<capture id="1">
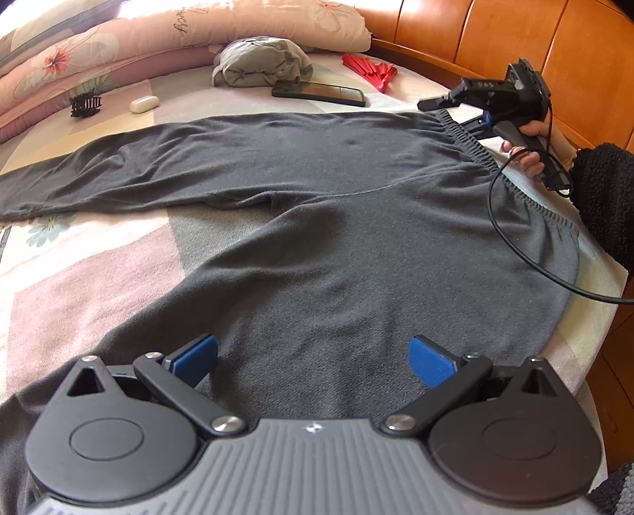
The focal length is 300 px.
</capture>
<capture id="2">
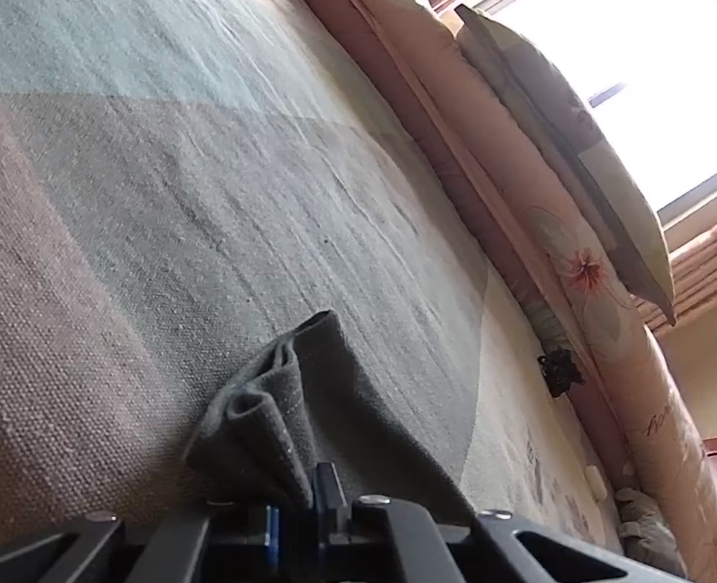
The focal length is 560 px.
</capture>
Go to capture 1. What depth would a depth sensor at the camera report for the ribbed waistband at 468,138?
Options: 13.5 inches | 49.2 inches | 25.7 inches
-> 13.5 inches
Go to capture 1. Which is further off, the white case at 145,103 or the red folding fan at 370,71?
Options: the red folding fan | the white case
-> the red folding fan
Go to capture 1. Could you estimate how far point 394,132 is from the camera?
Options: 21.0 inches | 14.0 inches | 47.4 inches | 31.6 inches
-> 14.0 inches
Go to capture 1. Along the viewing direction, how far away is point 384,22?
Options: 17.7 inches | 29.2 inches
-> 29.2 inches
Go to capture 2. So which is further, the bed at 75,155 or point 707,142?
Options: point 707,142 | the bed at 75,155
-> point 707,142
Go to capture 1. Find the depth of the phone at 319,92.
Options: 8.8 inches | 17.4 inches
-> 17.4 inches
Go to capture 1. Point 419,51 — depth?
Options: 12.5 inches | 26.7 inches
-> 26.7 inches
